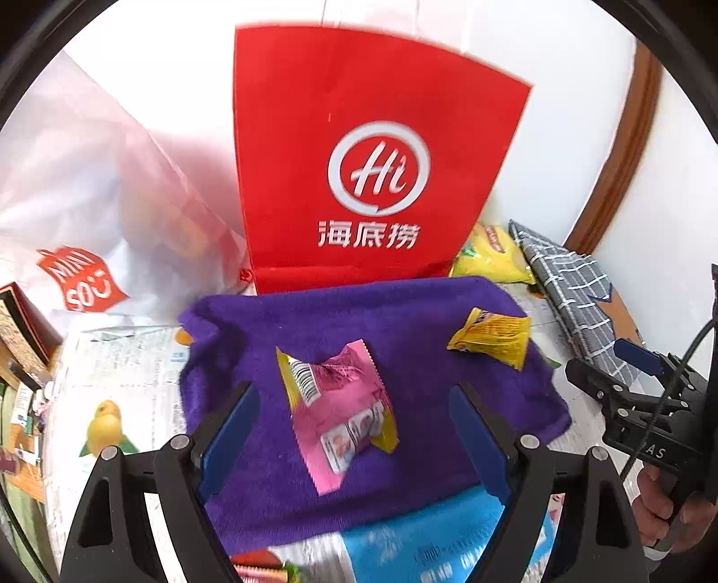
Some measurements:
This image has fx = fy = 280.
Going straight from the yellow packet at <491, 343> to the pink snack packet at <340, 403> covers 16.9 cm.
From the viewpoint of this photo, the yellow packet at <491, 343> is 25.1 cm away.
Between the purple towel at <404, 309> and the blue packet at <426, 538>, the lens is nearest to the blue packet.
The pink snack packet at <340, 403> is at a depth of 16.9 cm.
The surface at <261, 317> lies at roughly 25.5 cm from the camera.
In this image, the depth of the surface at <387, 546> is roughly 11.7 cm.
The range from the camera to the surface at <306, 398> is 17.4 cm.
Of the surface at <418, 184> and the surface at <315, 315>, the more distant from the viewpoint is the surface at <315, 315>.
